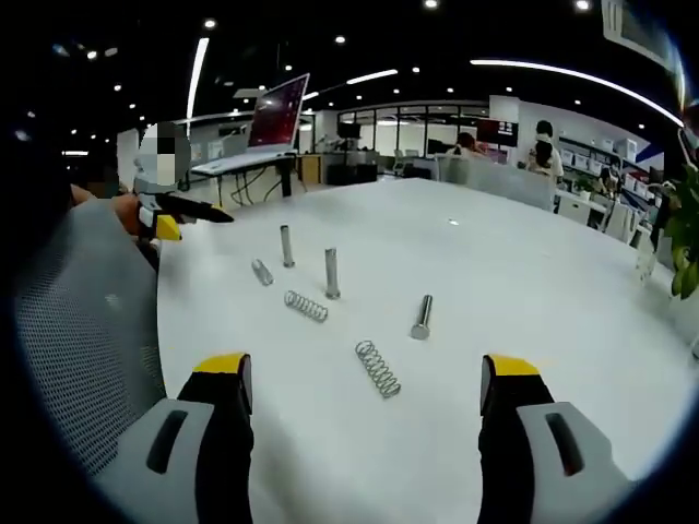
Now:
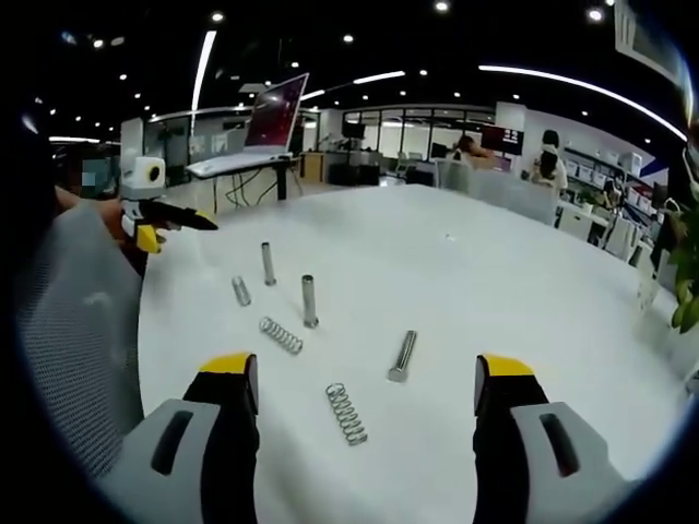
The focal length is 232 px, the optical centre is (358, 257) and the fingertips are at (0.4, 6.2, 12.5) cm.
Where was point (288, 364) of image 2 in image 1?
[315, 331]
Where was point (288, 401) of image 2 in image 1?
[317, 365]
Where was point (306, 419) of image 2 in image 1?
[337, 378]
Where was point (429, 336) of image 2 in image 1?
[444, 301]
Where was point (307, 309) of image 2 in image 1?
[329, 282]
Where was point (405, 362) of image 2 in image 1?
[426, 321]
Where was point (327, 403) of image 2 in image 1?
[356, 361]
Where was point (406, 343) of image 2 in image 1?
[424, 305]
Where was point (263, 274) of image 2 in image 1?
[282, 257]
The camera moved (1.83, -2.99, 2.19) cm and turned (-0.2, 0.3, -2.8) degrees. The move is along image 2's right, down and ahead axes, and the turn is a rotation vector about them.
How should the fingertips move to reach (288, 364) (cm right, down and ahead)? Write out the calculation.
In image 1: (315, 331)
Lens distortion: too large to triangulate
Estimated depth ≈ 18.9 cm
Right of the camera ≈ -6.4 cm
Down from the camera ≈ 9.8 cm
Offset = (right, down, depth) − fingertips = (-6.4, 9.8, 18.9) − (0.4, 6.2, 12.5) = (-6.8, 3.6, 6.4) cm
Is that point where the fingertips would close? no
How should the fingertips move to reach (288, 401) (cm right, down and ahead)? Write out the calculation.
In image 1: (317, 365)
Lens distortion: too large to triangulate
Estimated depth ≈ 15.4 cm
Right of the camera ≈ -5.6 cm
Down from the camera ≈ 11.6 cm
Offset = (right, down, depth) − fingertips = (-5.6, 11.6, 15.4) − (0.4, 6.2, 12.5) = (-6.0, 5.4, 2.9) cm
Is that point where the fingertips would close? no
